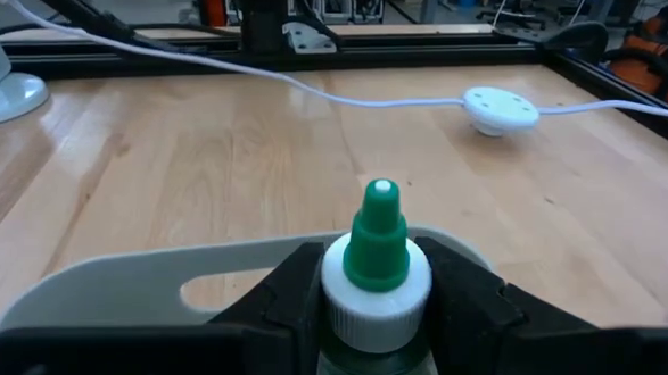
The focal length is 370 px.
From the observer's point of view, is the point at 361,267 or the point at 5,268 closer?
the point at 361,267

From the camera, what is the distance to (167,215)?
24.3 cm

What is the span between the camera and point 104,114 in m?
0.340

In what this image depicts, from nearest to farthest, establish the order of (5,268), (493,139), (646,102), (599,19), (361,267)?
(361,267), (5,268), (493,139), (646,102), (599,19)

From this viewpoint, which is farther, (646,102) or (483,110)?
(646,102)

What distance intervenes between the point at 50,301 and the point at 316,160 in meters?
0.208

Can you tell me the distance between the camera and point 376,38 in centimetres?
47.2

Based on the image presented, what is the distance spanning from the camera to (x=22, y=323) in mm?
102

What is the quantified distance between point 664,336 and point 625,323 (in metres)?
0.210

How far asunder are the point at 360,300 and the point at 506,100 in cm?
30.7

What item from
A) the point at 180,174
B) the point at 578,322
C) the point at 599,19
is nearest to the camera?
the point at 578,322

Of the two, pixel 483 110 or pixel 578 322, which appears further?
pixel 483 110

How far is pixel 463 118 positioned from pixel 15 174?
1.229 feet

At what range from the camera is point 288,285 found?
0.073 metres

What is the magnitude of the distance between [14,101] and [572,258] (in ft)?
1.536

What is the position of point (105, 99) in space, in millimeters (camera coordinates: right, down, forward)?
(-226, -87, 364)

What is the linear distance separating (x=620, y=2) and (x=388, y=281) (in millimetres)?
4042

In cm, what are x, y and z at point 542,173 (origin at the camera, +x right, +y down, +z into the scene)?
(16.6, -1.1, 29.4)

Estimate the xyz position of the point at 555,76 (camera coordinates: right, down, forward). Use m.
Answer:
(0.270, -0.135, 0.447)

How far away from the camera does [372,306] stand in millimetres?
80

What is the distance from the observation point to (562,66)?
453 millimetres

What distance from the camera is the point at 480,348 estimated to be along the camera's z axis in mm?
64

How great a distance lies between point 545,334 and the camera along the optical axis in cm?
4.7
